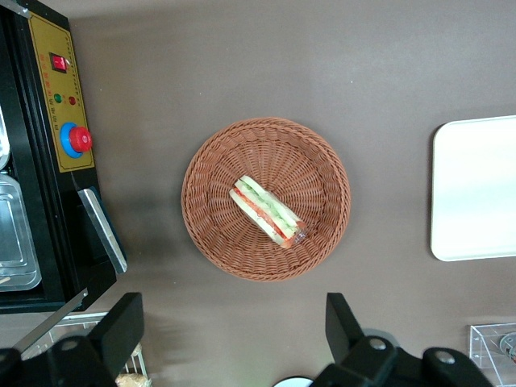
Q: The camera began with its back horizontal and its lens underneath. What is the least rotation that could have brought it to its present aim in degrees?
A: 13 degrees
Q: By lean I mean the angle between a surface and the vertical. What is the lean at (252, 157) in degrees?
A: 87 degrees
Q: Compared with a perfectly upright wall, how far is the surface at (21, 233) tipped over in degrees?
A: 85 degrees
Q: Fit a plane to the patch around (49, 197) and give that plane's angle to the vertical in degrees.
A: 33 degrees
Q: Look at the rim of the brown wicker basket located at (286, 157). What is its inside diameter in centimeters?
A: 27.3 cm
